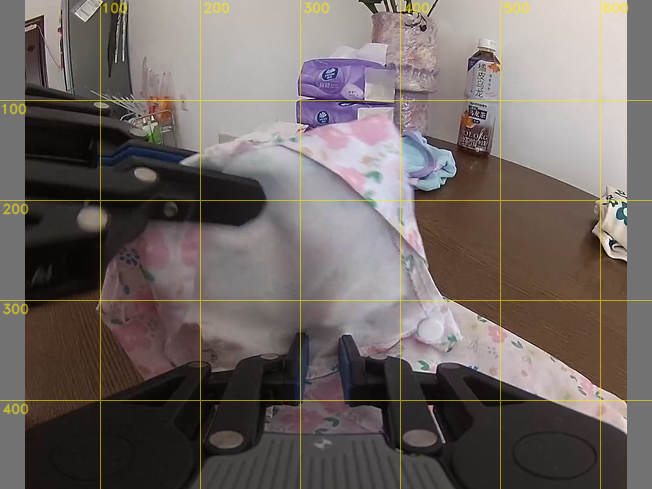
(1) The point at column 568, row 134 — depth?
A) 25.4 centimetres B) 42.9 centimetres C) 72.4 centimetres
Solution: B
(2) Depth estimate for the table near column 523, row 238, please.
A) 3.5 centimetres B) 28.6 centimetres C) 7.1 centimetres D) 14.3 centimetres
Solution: B
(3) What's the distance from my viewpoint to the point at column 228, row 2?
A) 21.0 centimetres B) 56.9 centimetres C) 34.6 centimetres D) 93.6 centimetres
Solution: D
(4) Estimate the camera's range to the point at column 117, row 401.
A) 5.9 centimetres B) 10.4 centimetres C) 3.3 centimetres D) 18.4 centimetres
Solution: A
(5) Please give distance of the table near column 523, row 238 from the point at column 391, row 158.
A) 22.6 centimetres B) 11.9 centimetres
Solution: A
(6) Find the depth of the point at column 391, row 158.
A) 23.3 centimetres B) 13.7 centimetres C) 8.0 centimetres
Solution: B
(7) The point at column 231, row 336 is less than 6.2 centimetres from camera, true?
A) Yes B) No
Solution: B
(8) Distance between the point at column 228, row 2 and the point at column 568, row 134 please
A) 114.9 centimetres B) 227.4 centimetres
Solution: A
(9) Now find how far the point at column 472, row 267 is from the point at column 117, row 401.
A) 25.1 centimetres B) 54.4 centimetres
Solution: A
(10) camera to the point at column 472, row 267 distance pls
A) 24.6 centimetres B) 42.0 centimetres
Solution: A
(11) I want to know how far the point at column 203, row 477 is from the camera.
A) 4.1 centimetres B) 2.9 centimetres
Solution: A
